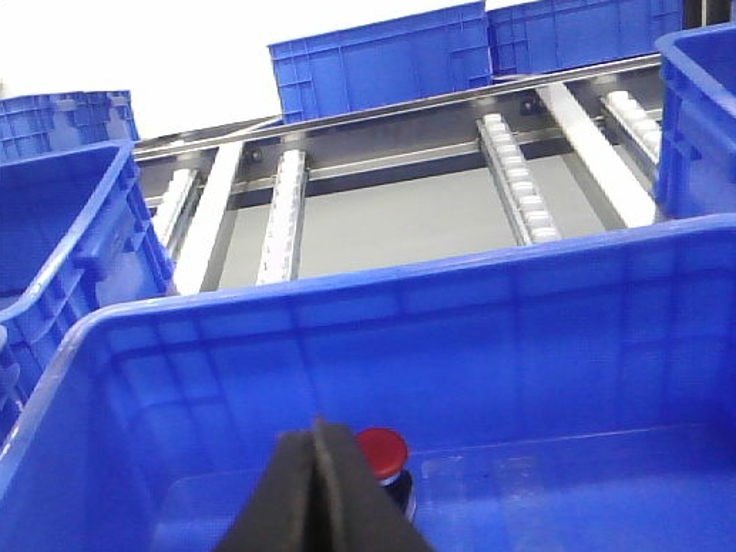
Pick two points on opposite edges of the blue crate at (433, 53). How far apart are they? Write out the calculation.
Physical span ≈ 42.4 cm
Opposite edges: (278, 84), (486, 42)
Span in pixels = sqrt((486 - 278)^2 + (84 - 42)^2) = 212 px
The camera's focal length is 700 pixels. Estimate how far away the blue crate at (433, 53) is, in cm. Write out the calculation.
Distance = focal length * physical span / span in pixels = 700 * 42.4 / 212 = 140.0 cm
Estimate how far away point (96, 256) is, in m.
0.59
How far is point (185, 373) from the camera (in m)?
0.49
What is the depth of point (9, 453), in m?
0.37
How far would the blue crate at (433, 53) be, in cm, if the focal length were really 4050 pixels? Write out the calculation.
Distance = focal length * physical span / span in pixels = 4050 * 42.4 / 212 = 810.0 cm
